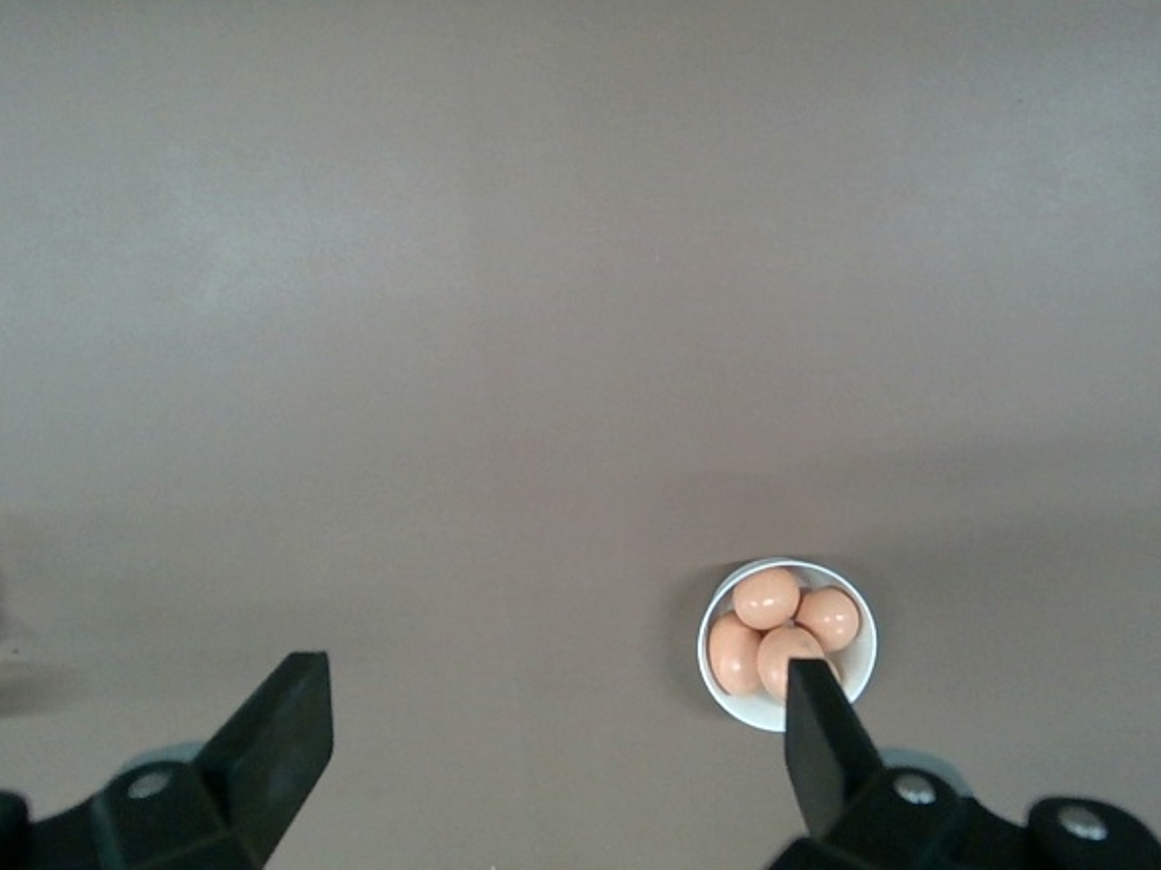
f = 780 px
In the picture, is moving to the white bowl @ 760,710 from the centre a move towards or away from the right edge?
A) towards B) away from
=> A
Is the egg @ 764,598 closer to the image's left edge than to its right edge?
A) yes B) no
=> B
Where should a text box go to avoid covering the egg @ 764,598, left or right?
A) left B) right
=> A
